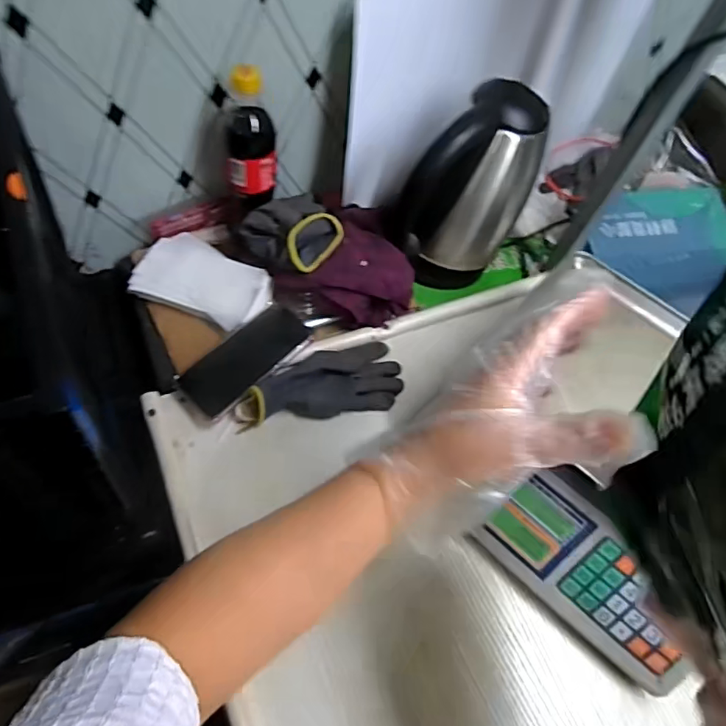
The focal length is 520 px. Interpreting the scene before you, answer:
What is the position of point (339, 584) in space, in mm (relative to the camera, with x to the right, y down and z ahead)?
(-15, 132, 299)

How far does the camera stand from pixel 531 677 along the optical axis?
1.649ft

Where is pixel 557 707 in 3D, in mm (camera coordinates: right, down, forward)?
(183, 330, 494)

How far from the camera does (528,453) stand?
0.895 ft

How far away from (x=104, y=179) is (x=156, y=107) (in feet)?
0.366

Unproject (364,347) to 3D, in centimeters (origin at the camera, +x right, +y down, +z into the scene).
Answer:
(-0.1, -1.7, 65.7)

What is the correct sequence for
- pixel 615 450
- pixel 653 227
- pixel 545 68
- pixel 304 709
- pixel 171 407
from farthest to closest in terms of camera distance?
pixel 653 227, pixel 545 68, pixel 171 407, pixel 304 709, pixel 615 450

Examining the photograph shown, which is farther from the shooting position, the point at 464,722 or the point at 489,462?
the point at 464,722

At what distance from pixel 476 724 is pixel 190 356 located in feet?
1.625

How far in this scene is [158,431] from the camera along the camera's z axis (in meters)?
0.567

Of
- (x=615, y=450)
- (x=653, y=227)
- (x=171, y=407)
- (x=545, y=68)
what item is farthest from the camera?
(x=653, y=227)

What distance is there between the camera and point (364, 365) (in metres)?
0.650

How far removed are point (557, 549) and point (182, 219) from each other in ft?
1.966

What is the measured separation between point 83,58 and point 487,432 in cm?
52.4

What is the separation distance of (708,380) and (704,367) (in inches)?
0.44

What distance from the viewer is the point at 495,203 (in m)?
0.667

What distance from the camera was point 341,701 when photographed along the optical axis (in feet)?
1.506

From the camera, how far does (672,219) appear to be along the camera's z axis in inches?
32.41

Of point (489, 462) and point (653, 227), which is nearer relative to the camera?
point (489, 462)

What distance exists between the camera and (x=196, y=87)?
57.4cm

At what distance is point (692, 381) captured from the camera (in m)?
0.308

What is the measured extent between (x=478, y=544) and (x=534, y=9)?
64.1 centimetres

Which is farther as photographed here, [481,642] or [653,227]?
[653,227]
